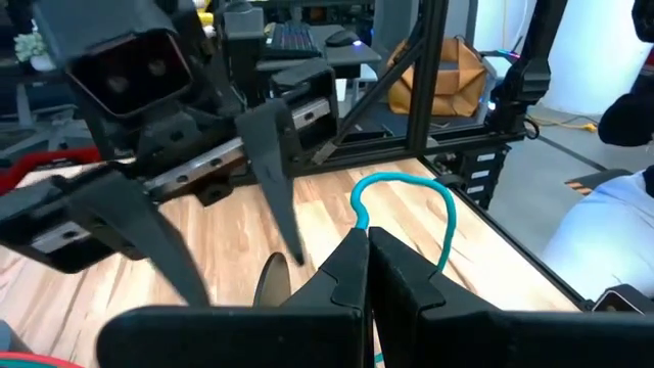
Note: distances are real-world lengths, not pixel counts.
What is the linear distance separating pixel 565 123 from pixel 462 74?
2106mm

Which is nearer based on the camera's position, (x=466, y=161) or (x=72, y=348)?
(x=72, y=348)

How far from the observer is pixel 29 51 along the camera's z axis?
1.409 meters

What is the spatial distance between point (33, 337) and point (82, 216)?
1.133 feet

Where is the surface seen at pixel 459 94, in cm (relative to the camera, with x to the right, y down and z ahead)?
(61.4, -44.1, 156.4)

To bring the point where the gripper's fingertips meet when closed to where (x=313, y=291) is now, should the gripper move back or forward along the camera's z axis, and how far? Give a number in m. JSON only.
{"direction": "back", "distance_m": 0.046}

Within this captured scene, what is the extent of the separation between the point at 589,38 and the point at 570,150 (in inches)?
48.25

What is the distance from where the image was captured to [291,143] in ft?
0.617

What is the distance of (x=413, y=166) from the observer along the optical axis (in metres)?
0.678

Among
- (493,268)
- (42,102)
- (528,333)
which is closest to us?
(528,333)

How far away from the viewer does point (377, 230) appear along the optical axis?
0.101m

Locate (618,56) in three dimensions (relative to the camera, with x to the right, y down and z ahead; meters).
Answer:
(2.550, -1.154, 2.894)

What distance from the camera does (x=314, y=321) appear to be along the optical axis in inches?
1.33

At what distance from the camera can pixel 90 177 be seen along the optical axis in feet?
0.503

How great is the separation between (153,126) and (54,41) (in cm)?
5.1

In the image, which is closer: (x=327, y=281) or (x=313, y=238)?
(x=327, y=281)

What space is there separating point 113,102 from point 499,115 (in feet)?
2.565

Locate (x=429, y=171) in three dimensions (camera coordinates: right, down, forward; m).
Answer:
(0.200, -0.032, 0.663)

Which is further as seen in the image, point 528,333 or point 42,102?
point 42,102

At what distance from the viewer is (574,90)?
3154mm

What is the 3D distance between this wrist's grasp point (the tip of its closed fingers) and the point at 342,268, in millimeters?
37

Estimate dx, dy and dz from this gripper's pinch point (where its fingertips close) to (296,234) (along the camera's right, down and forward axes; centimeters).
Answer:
(-2.5, 0.2, 3.7)

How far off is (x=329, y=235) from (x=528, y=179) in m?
2.098

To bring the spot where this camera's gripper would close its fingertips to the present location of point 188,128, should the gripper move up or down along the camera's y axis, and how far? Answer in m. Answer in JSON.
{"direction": "up", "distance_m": 0.050}

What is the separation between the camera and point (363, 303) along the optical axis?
61 millimetres

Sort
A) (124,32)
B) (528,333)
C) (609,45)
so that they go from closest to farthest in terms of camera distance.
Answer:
1. (528,333)
2. (124,32)
3. (609,45)

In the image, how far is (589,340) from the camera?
0.112 feet
